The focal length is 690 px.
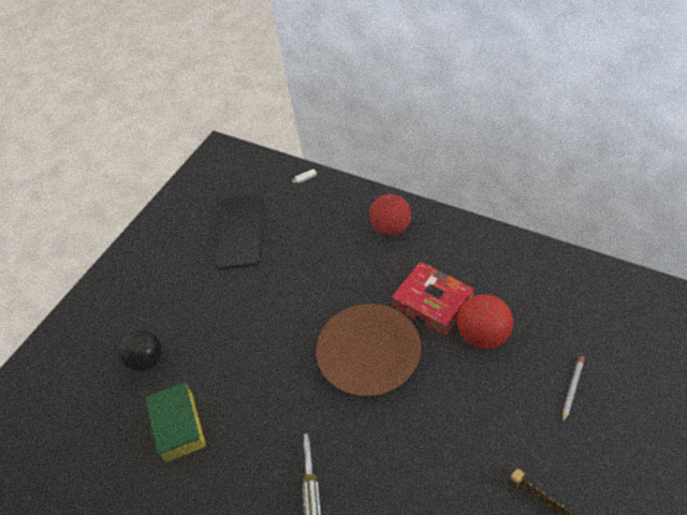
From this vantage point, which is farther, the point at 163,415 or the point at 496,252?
the point at 496,252

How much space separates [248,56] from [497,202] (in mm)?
1499

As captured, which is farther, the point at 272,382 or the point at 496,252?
the point at 496,252

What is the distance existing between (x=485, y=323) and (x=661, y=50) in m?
0.496

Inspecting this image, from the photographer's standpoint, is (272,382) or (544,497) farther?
(272,382)

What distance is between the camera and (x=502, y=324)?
2.918 feet

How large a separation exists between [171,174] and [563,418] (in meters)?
1.691

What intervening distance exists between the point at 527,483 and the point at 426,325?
25.3 cm

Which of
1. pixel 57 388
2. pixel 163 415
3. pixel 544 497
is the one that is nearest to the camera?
pixel 544 497

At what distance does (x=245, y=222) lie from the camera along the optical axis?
1.110m

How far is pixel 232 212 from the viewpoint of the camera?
1.126 metres

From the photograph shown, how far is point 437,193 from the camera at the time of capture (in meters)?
1.500

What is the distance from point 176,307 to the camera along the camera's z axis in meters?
1.031

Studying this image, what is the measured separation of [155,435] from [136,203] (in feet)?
4.698

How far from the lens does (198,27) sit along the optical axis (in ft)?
9.025

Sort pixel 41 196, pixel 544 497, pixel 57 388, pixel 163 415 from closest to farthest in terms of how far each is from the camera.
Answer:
pixel 544 497 < pixel 163 415 < pixel 57 388 < pixel 41 196

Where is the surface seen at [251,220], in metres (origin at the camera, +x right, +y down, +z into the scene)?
(-0.148, -0.060, 1.111)

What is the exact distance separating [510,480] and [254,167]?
0.670 metres

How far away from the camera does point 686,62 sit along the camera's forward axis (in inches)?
39.53

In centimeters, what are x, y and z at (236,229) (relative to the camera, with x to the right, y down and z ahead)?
(-17.1, -4.6, 110.3)

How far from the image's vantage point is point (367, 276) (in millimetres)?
1029

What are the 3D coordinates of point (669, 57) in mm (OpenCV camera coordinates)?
(479, -294, 1011)

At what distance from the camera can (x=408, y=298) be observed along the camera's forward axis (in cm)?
96.3
